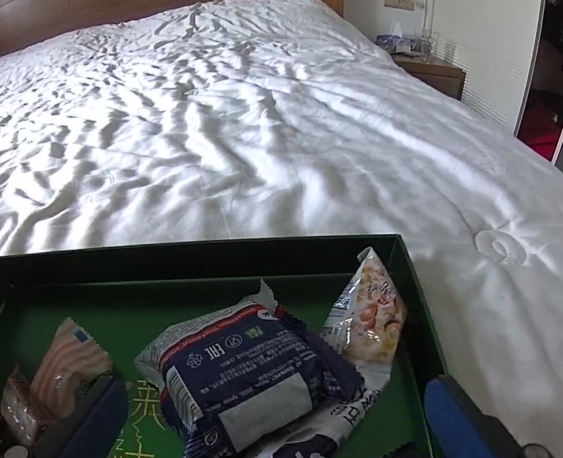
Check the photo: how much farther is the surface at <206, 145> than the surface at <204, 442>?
approx. 0.249 metres
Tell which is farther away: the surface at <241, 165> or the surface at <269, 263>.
the surface at <241, 165>
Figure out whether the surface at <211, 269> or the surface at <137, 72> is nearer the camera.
the surface at <211, 269>
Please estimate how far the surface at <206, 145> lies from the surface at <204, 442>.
approx. 0.305 metres
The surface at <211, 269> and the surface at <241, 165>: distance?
approx. 0.137 metres
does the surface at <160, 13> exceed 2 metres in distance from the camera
no
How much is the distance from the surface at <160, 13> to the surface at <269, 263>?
approx. 1.350 metres
